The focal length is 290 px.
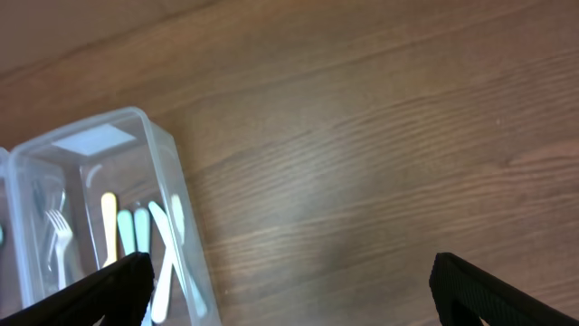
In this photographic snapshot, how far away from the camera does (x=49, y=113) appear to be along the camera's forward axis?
1.583 feet

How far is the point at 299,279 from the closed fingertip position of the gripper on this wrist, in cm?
33.1

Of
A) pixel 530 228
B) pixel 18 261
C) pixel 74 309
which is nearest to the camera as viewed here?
pixel 74 309

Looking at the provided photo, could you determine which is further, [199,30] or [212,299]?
[199,30]

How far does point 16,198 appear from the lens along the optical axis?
35.9 cm

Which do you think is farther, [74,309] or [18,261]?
[18,261]

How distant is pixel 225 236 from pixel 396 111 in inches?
11.97

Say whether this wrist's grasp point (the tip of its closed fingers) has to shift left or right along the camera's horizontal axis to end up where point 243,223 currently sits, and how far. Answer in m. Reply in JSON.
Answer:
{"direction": "left", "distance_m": 0.061}

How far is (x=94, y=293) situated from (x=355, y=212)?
36.8 cm

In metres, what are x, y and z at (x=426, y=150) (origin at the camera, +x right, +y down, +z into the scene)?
(0.195, -0.015, 0.409)

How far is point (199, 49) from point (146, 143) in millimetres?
172

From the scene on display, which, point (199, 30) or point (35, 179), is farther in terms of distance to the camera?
point (199, 30)

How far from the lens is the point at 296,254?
0.406m

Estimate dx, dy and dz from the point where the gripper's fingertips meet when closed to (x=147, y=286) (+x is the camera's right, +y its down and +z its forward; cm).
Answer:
(-4.5, 0.6, 0.0)

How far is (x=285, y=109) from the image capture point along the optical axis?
44.0 cm

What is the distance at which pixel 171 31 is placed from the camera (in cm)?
48.3

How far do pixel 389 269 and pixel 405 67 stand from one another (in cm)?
28.8

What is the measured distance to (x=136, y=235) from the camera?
0.432 metres

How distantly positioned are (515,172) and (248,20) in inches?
17.67

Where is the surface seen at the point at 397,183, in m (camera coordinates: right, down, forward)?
(0.153, 0.030, 0.406)

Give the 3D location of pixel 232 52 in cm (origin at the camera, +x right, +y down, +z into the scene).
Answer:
(-8.7, -17.2, 46.4)

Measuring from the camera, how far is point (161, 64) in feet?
1.558

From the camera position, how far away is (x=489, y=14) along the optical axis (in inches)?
16.91

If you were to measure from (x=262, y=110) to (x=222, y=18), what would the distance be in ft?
0.571

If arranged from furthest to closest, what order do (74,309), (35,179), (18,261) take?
(35,179)
(18,261)
(74,309)

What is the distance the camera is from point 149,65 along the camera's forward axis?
0.477m

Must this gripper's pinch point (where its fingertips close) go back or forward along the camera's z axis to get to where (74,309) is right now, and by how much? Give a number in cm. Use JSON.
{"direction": "back", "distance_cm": 3.2}
